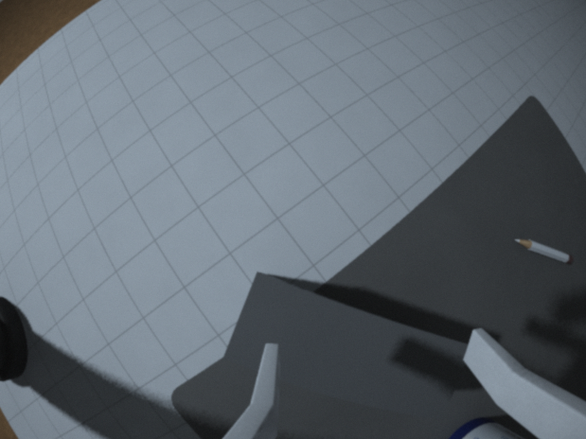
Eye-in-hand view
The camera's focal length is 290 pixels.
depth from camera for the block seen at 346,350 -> Roughly 5.7 inches from the viewpoint.
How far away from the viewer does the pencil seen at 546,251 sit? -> 8.4 inches, roughly.
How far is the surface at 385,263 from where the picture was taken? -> Close to 8.5 inches.
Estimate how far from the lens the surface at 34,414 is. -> 6.8 inches.
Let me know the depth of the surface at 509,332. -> Somewhere near 8.1 inches.
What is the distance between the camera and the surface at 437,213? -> Roughly 8.9 inches from the viewpoint.
